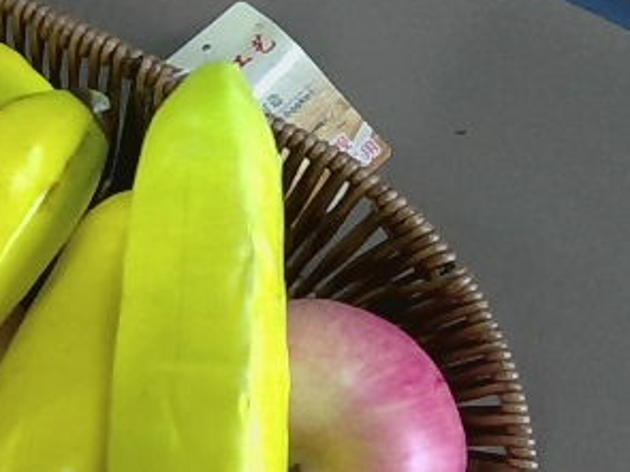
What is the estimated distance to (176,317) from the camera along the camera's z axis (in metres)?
0.207

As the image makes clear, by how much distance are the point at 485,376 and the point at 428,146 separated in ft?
0.273

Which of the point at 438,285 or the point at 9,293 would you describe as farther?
the point at 438,285

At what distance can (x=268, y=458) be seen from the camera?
202mm

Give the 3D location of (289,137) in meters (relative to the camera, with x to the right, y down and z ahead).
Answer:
(-0.007, -0.027, 0.276)

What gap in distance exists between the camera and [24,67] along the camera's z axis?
275 millimetres

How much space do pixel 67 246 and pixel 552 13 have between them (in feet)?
0.582

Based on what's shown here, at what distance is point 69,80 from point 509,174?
0.459ft

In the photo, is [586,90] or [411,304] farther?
[586,90]

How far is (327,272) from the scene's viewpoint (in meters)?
0.300

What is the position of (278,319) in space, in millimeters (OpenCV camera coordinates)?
(-8, 18, 215)

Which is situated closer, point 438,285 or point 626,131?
point 438,285

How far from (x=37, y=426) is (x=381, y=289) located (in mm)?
110

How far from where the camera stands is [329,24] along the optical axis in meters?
0.325

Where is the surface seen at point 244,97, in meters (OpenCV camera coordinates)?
(-0.017, -0.033, 0.236)

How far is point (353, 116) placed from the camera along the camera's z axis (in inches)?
12.59

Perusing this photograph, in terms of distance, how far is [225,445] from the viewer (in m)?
0.197

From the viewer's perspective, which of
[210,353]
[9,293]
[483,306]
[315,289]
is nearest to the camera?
[210,353]

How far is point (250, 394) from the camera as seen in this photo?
0.201 m

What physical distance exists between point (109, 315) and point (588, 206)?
162 millimetres

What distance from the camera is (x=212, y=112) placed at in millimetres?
228

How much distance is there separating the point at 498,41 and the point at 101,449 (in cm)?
18.6

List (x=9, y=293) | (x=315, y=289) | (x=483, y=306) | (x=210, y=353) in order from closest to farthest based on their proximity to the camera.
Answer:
(x=210, y=353)
(x=9, y=293)
(x=483, y=306)
(x=315, y=289)
